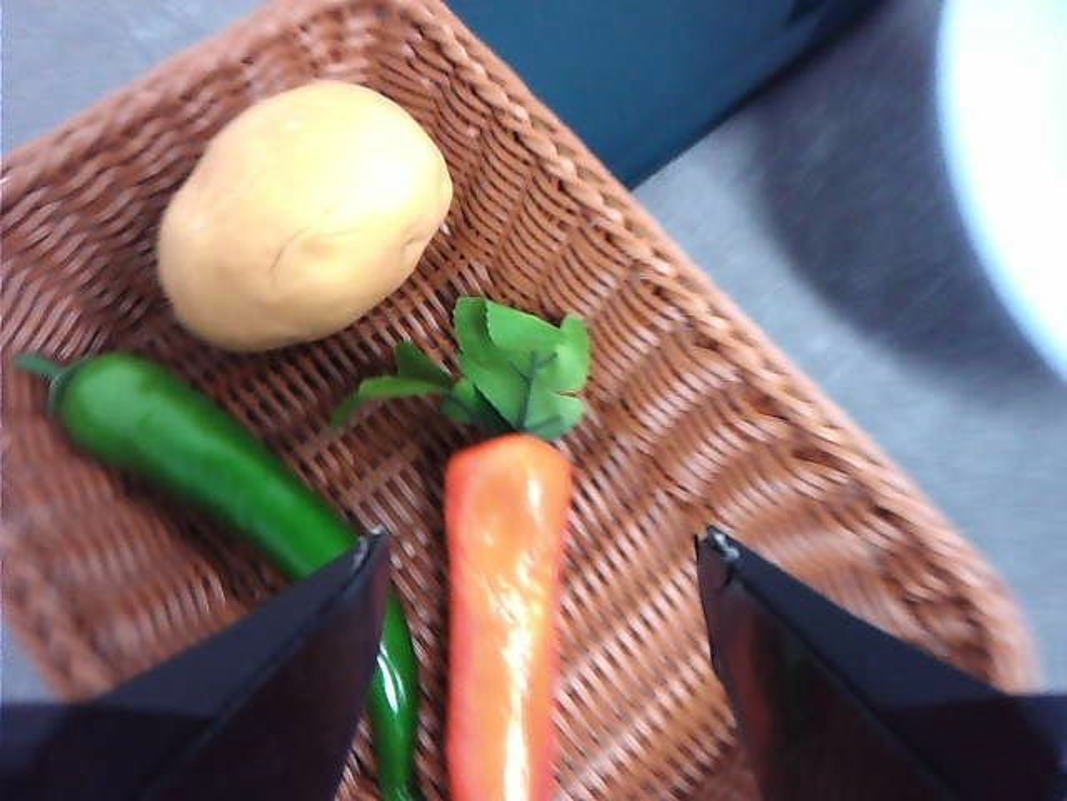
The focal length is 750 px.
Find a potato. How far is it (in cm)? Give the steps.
Location: (317, 199)
Opposite edges: (189, 327), (405, 112)
Size in the image = √((405 − 189)² + (327 − 112)²) = 305 px
True size ≈ 8.9 cm
Depth = focal length × true size ÷ size in the image = 750 × 8.9 ÷ 305 = 21.9 cm
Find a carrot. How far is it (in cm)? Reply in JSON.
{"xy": [524, 366], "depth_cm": 22.8}
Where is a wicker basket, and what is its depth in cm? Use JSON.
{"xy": [706, 429], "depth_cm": 23.3}
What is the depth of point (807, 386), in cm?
21.3
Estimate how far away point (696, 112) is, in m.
0.300
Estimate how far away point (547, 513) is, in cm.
21.2
